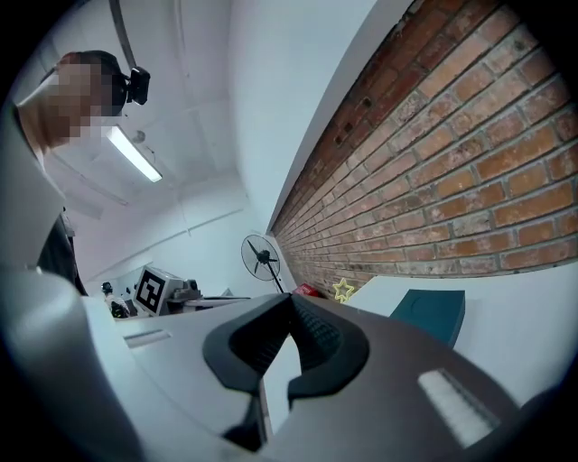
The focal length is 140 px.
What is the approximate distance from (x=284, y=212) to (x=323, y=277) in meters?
0.809

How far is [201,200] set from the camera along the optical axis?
258.0 cm

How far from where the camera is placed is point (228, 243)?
8.442ft

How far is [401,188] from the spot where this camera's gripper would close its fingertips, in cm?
47.2

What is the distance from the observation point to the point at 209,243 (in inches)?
98.09

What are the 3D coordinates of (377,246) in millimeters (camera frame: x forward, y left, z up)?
(532, -375, -78)

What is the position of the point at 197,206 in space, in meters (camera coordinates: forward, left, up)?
(2.543, 1.973, 0.483)

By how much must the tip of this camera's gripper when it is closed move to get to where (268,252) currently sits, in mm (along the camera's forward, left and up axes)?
(2069, 348, -325)

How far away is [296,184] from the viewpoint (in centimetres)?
99.7

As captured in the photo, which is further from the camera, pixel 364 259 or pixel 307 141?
pixel 364 259

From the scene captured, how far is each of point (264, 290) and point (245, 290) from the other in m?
0.377

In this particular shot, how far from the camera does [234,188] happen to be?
2.772m

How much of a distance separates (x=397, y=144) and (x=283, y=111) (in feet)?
1.632

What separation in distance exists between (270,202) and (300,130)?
0.889 metres

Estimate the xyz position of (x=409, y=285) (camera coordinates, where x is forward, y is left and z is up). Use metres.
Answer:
(0.375, -0.425, -0.203)

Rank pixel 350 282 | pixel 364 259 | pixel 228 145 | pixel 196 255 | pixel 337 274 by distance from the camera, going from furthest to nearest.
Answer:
pixel 196 255, pixel 228 145, pixel 337 274, pixel 350 282, pixel 364 259

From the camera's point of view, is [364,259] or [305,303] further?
[364,259]

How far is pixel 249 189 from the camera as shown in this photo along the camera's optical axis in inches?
86.59

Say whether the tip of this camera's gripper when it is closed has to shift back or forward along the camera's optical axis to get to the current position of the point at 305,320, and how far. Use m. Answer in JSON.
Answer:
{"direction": "back", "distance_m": 0.022}

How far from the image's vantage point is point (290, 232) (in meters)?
1.601

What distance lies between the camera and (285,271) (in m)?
2.635

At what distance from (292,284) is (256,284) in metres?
0.703

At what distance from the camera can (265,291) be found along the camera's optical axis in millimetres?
2576

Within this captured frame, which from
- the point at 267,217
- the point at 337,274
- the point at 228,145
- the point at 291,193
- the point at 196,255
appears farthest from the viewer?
the point at 196,255

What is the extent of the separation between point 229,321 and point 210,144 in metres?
2.746

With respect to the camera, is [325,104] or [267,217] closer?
[325,104]

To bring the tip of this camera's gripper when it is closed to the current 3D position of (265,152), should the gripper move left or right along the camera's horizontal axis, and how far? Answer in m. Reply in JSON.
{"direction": "left", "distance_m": 0.181}
